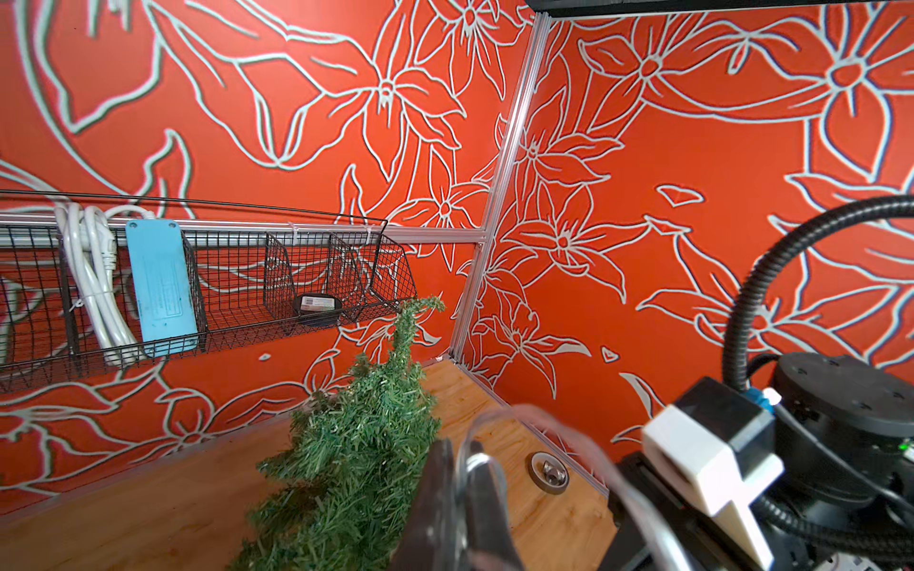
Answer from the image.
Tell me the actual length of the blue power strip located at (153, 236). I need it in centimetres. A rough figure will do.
Looks like 16 centimetres.
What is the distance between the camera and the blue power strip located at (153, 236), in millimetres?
397 millimetres from the camera.
